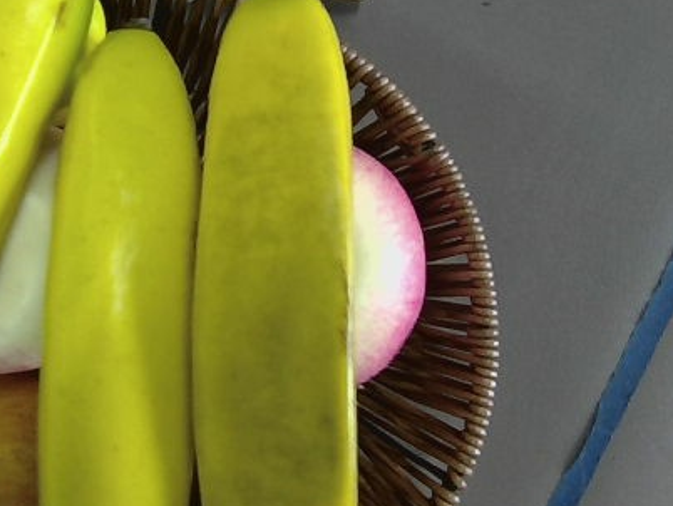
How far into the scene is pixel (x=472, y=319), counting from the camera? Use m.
Estimated at 0.254m.
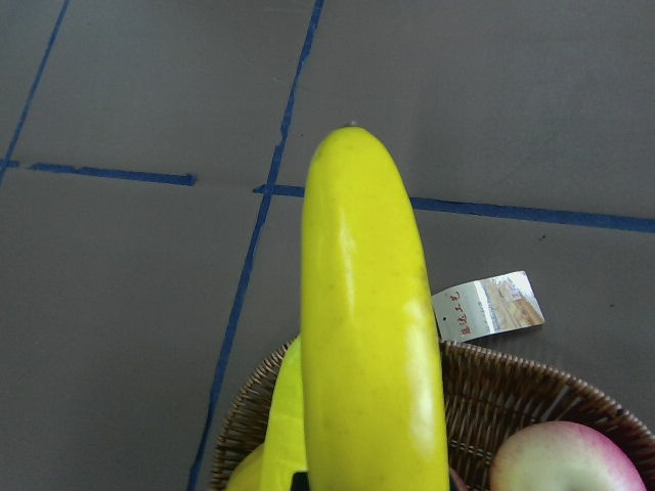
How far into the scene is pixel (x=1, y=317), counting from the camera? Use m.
Estimated at 0.539m.
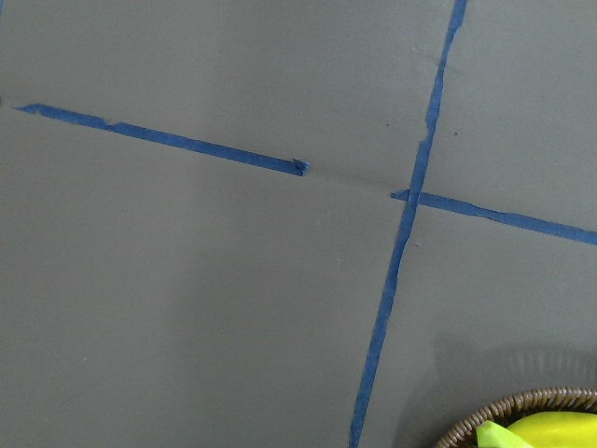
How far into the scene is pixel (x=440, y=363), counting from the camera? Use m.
Estimated at 0.340m.
